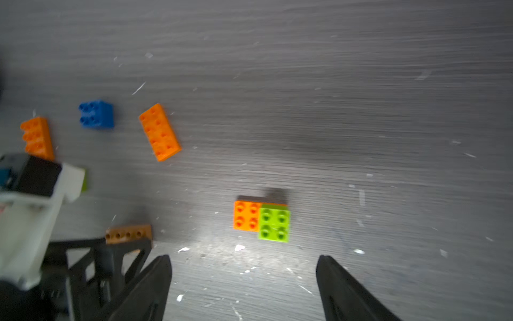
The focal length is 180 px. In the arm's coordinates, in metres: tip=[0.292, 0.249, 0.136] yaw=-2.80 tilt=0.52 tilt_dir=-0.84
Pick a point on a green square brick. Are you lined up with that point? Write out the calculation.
Green square brick: pixel (275, 214)
Going straight down, the gripper lands at: (269, 215)
Error right in the picture ≈ 0.007 m
Error up in the picture ≈ 0.001 m
Picture right, in the arm's axes = (cos(yaw), sin(yaw)) = (cos(-2.80), sin(-2.80)) = (-0.942, -0.335)
Picture up, in the arm's axes = (-sin(yaw), cos(yaw)) = (0.335, -0.942)
Move = error right × picture right + error up × picture up = 0.007 × (-0.942, -0.335) + 0.001 × (0.335, -0.942) = (-0.006, -0.003) m
New position = tip + move = (0.292, 0.249) + (-0.006, -0.003) = (0.286, 0.246) m
Length of the move = √((-0.006)² + (-0.003)²) = 0.007 m
Lined up (within 0.02 m)? 0.007 < 0.02, so yes
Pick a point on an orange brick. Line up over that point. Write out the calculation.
Orange brick: pixel (159, 132)
Going straight down, the gripper lands at: (269, 215)
Error right in the picture ≈ -0.143 m
Error up in the picture ≈ 0.087 m
Picture right, in the arm's axes = (cos(yaw), sin(yaw)) = (cos(-2.80), sin(-2.80)) = (-0.942, -0.335)
Picture up, in the arm's axes = (-sin(yaw), cos(yaw)) = (0.335, -0.942)
Move = error right × picture right + error up × picture up = -0.143 × (-0.942, -0.335) + 0.087 × (0.335, -0.942) = (0.164, -0.034) m
New position = tip + move = (0.292, 0.249) + (0.164, -0.034) = (0.456, 0.215) m
Length of the move = √(0.164² + (-0.034)²) = 0.167 m
Lined up before moving (within 0.02 m)? 0.167 ≥ 0.02, so no
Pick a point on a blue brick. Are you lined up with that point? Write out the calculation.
Blue brick: pixel (97, 117)
Going straight down, the gripper lands at: (269, 215)
Error right in the picture ≈ -0.231 m
Error up in the picture ≈ 0.106 m
Picture right, in the arm's axes = (cos(yaw), sin(yaw)) = (cos(-2.80), sin(-2.80)) = (-0.942, -0.335)
Picture up, in the arm's axes = (-sin(yaw), cos(yaw)) = (0.335, -0.942)
Move = error right × picture right + error up × picture up = -0.231 × (-0.942, -0.335) + 0.106 × (0.335, -0.942) = (0.253, -0.022) m
New position = tip + move = (0.292, 0.249) + (0.253, -0.022) = (0.545, 0.227) m
Length of the move = √(0.253² + (-0.022)²) = 0.254 m
Lined up (within 0.02 m)? 0.254 ≥ 0.02, so no
